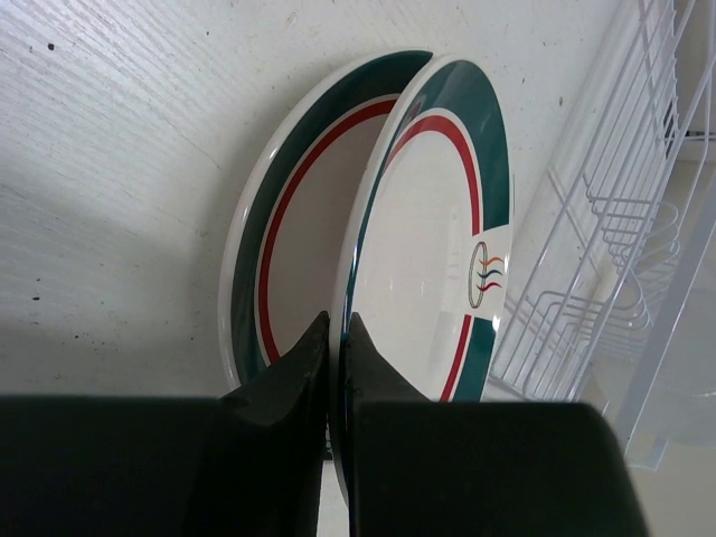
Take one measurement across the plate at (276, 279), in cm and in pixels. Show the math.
Physical span ≈ 12.3 cm
Opposite edges: (230, 384), (364, 58)
Apparent span = √((364 − 230)² + (384 − 58)²) = 352 px
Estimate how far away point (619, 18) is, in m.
0.36
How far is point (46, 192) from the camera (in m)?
0.12
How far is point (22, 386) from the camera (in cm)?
13.1
